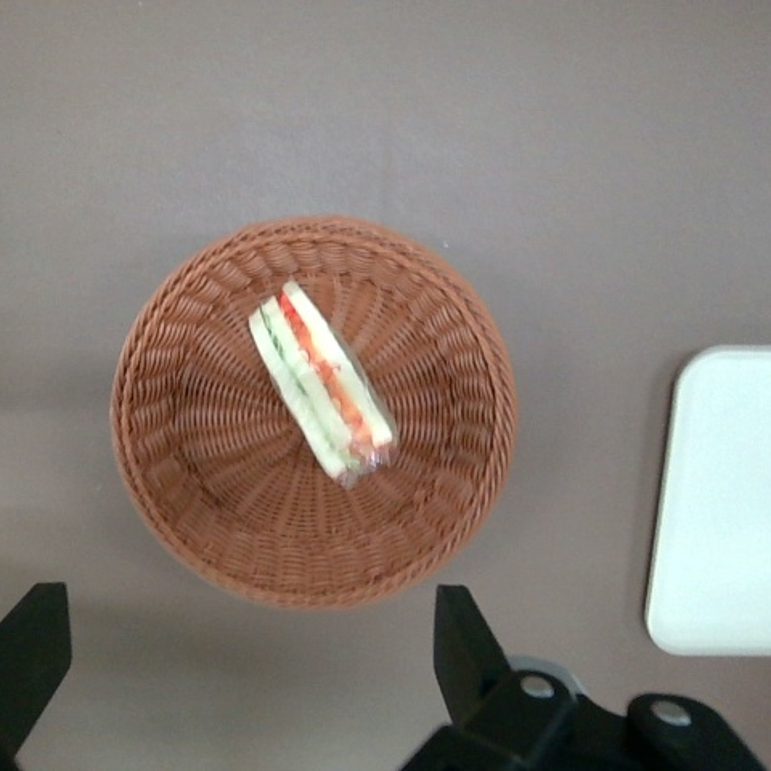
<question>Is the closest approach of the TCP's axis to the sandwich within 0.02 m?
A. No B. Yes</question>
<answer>A. No</answer>
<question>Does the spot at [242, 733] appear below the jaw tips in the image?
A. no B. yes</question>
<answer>B. yes</answer>
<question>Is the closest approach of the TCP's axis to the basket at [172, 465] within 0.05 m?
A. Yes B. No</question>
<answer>B. No</answer>
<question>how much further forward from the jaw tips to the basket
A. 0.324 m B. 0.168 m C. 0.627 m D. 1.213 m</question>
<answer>A. 0.324 m</answer>
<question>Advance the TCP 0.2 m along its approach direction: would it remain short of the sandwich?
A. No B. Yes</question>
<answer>B. Yes</answer>
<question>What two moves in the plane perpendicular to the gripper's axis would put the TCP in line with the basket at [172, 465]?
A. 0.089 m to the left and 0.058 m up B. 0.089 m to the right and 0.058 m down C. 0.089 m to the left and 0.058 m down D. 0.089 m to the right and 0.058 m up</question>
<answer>C. 0.089 m to the left and 0.058 m down</answer>
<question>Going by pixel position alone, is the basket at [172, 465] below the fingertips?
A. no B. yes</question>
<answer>A. no</answer>
